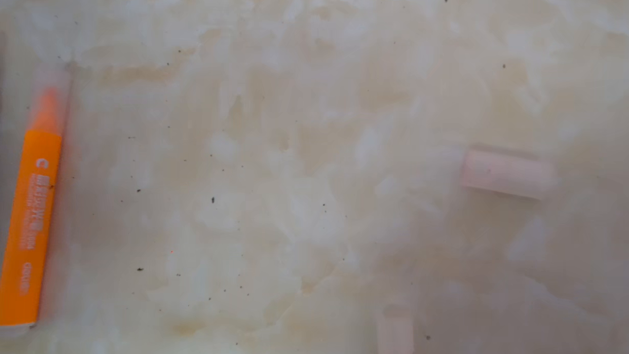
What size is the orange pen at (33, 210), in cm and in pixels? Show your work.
Physical span ≈ 13.4 cm
Edges: (14, 325), (57, 67)
Span in the image = √((57 - 14)² + (325 - 67)²) = 262 px
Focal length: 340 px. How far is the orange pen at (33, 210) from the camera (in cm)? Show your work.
Distance from the camera = focal length · physical span / span in the image = 340 · 13.4 / 262 = 17.4 cm
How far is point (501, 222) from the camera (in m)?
0.154
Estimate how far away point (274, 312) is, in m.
0.162
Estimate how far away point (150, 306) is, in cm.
17.1
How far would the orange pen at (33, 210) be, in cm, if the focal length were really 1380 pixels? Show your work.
Distance from the camera = focal length · physical span / span in the image = 1380 · 13.4 / 262 = 70.6 cm
